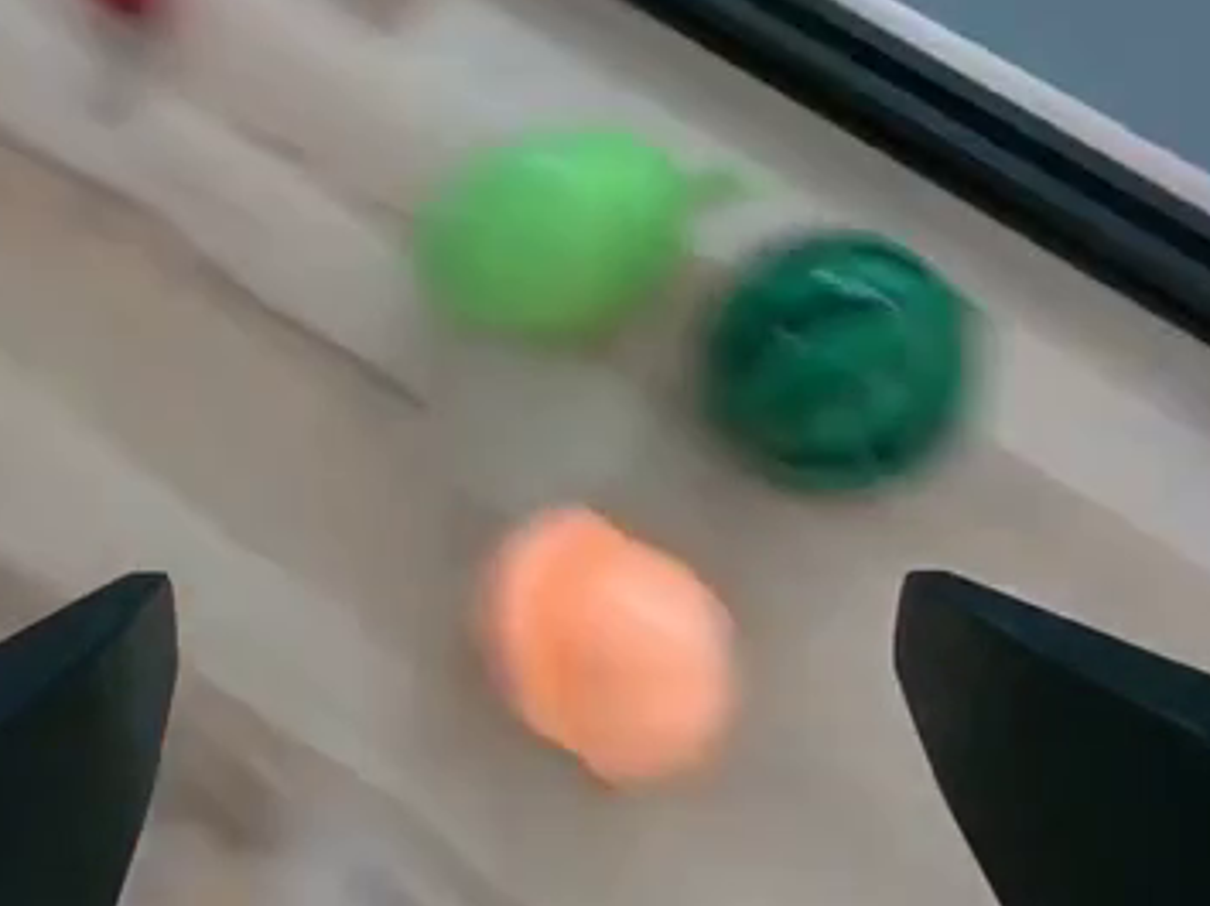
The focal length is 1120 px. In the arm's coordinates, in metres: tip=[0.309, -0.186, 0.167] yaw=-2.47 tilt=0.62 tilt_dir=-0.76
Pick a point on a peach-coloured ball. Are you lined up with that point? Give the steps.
Peach-coloured ball: pixel (610, 627)
Going straight down, the gripper lands at: (576, 677)
Error right in the picture ≈ 0.007 m
Error up in the picture ≈ 0.010 m
Picture right, in the arm's axes = (cos(yaw), sin(yaw)) = (cos(-2.47), sin(-2.47)) = (-0.783, -0.622)
Picture up, in the arm's axes = (-sin(yaw), cos(yaw)) = (0.622, -0.783)
Move = error right × picture right + error up × picture up = 0.007 × (-0.783, -0.622) + 0.010 × (0.622, -0.783) = (0.001, -0.012) m
New position = tip + move = (0.309, -0.186) + (0.001, -0.012) = (0.310, -0.198) m
Distance to move = √(0.001² + (-0.012)²) = 0.012 m
Lined up (within 0.02 m)? 0.012 < 0.02, so yes
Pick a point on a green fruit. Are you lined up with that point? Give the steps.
Green fruit: pixel (835, 350)
Going straight down, the gripper lands at: (576, 677)
Error right in the picture ≈ 0.055 m
Error up in the picture ≈ 0.065 m
Picture right, in the arm's axes = (cos(yaw), sin(yaw)) = (cos(-2.47), sin(-2.47)) = (-0.783, -0.622)
Picture up, in the arm's axes = (-sin(yaw), cos(yaw)) = (0.622, -0.783)
Move = error right × picture right + error up × picture up = 0.055 × (-0.783, -0.622) + 0.065 × (0.622, -0.783) = (-0.003, -0.085) m
New position = tip + move = (0.309, -0.186) + (-0.003, -0.085) = (0.306, -0.271) m
Distance to move = √((-0.003)² + (-0.085)²) = 0.085 m
Lined up (within 0.02 m)? 0.085 ≥ 0.02, so no
